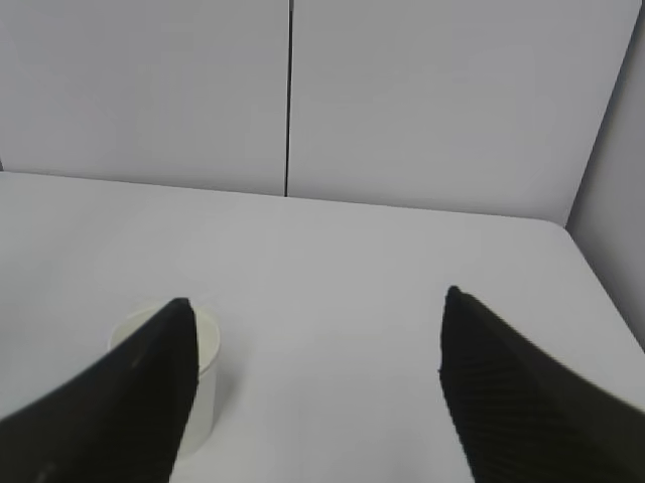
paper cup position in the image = column 207, row 373
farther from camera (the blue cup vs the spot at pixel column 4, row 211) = Blue cup not found
